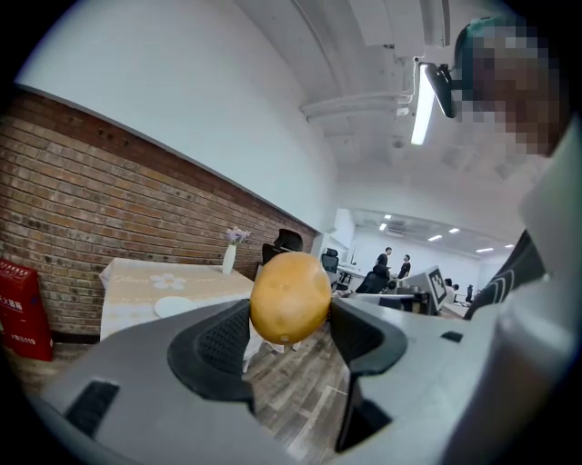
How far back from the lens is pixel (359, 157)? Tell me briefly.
257 cm, roughly.

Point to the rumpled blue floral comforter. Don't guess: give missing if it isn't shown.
missing

